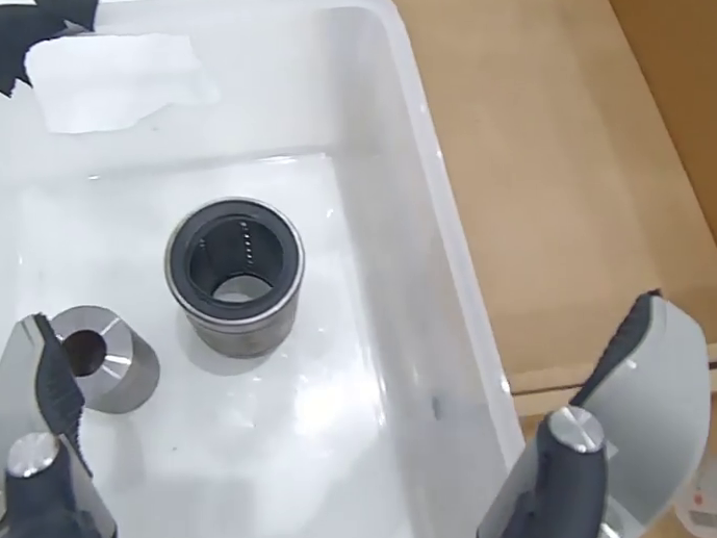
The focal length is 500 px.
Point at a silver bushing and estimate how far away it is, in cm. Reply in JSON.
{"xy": [106, 373], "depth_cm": 18.5}
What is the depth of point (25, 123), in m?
0.220
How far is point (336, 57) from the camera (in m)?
0.218
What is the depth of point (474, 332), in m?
0.154
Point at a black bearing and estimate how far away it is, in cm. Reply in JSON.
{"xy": [238, 270], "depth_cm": 23.1}
